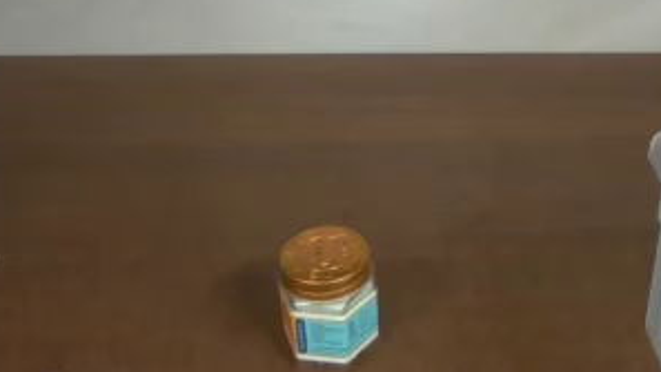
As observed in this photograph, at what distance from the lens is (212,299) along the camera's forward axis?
37.5cm

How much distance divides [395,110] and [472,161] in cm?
9.1

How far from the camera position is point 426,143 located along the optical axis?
490 millimetres

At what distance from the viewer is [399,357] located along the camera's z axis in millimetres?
330

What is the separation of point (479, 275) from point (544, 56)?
0.985 ft

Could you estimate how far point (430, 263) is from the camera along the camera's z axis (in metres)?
0.384

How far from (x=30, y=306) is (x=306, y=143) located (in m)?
0.197

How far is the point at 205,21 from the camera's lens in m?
0.628

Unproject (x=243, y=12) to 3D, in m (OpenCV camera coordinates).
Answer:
(-0.071, -0.147, 0.621)

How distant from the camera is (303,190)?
452mm

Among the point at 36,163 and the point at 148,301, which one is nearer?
the point at 148,301

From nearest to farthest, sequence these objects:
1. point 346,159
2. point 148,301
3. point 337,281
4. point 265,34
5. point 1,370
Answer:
1. point 337,281
2. point 1,370
3. point 148,301
4. point 346,159
5. point 265,34

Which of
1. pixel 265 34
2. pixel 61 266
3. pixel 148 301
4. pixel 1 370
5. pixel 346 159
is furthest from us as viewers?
pixel 265 34

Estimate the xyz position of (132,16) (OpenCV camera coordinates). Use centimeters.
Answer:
(-16.4, -14.3, 63.4)

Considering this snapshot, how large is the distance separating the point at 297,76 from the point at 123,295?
266 millimetres

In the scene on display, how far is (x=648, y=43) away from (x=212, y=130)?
0.375 meters

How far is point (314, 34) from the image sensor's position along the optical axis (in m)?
0.625

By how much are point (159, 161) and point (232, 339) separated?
180mm

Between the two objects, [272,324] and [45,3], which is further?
[45,3]

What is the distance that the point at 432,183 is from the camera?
449 mm

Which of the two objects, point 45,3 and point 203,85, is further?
point 45,3

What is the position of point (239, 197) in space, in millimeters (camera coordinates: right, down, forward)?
(-53, 6, 450)

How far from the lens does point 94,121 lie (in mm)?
547
